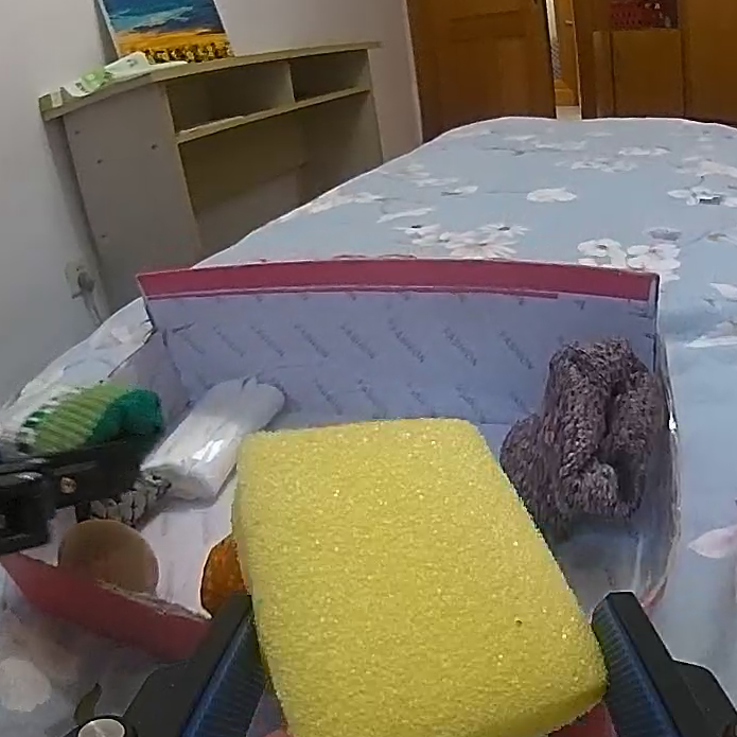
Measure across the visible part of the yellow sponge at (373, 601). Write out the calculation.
Actual span ≈ 5.3 cm
Edge pixels: (259, 635), (548, 549)
Apparent span = sqrt((548 - 259)^2 + (635 - 549)^2) = 302 px
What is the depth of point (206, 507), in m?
0.305
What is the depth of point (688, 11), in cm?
218.4
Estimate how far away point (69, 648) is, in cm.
24.3
